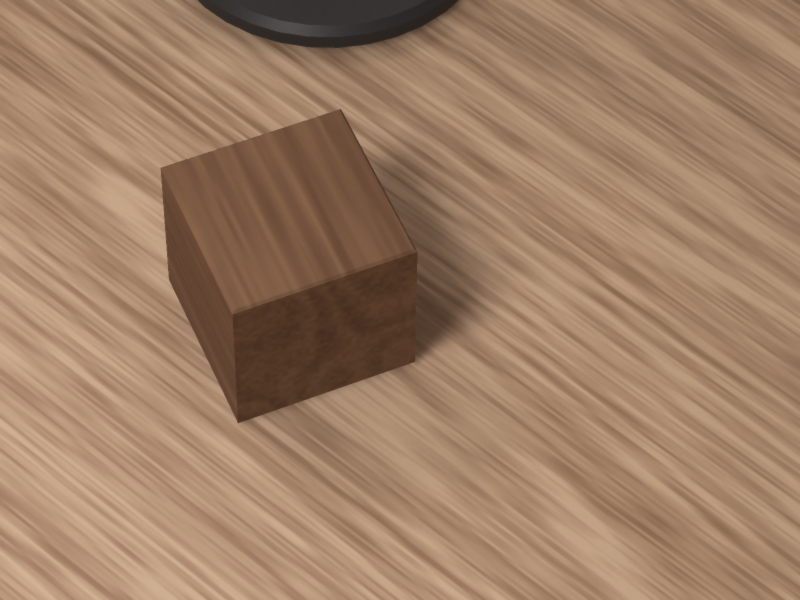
[request] Give the 3D distance separating the cube at (290, 264) and pixel (517, 373). (in cm) Return JSON.
[reply] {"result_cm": 6.7}
[request] How much is the distance from pixel (206, 302) to pixel (298, 365) (cm)? Return JSON.
[reply] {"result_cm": 2.5}
[request] What's the depth of pixel (298, 365) in this frame (cm)? Return JSON.
[reply] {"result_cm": 77.2}
[request] From where this photo was taken, how far away is the cube at (290, 264) (cm)? Return JSON.
[reply] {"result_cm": 75.3}
